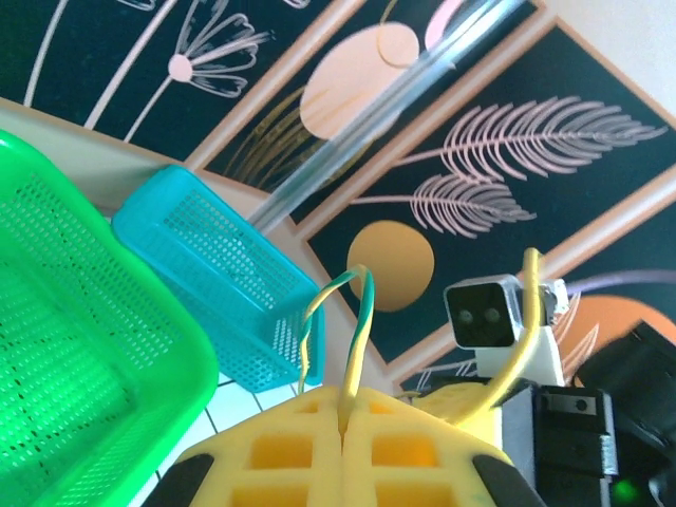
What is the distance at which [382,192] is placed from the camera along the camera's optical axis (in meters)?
0.840

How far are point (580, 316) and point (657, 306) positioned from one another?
0.344 feet

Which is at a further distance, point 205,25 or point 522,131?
point 522,131

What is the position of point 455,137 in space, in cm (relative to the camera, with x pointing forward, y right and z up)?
(78.0, 22.4, 22.1)

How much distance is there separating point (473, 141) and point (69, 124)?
63.9cm

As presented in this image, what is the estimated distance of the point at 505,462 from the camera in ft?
0.205

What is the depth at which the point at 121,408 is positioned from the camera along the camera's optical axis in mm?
448

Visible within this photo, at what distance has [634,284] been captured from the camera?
64.7 cm

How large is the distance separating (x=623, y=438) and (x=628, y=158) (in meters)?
0.556

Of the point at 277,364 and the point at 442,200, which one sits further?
the point at 442,200

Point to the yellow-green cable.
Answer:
(362, 307)

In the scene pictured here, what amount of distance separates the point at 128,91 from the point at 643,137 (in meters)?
0.757

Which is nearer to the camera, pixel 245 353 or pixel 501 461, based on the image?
pixel 501 461

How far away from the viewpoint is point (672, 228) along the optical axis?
2.061 feet

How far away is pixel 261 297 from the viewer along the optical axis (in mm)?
791

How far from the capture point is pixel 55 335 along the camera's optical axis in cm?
44.2

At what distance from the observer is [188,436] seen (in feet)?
1.628

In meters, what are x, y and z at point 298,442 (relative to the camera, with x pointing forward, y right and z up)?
(0.072, -0.006, -0.032)
